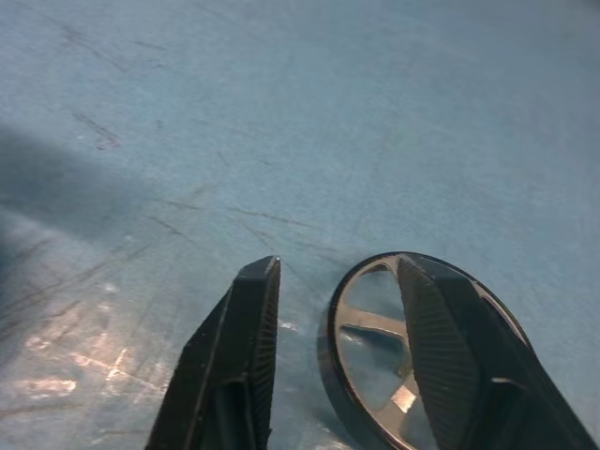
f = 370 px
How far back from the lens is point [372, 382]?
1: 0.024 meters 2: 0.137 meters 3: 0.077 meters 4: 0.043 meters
2
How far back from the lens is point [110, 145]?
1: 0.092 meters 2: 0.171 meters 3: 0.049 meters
2
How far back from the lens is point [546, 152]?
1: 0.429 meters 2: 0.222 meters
2
